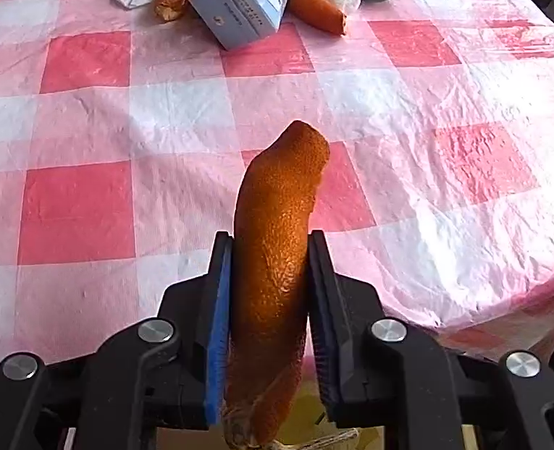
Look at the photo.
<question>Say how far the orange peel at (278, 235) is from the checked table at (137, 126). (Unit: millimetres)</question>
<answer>144 millimetres</answer>
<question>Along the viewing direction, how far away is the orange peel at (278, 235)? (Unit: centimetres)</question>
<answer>11.1 centimetres</answer>
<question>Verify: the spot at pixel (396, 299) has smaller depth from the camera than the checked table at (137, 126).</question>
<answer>yes</answer>
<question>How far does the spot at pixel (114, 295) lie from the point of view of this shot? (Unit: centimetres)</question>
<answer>17.7 centimetres</answer>
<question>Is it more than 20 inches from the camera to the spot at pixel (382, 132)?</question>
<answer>no</answer>
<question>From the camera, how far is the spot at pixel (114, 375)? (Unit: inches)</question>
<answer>2.7 inches</answer>
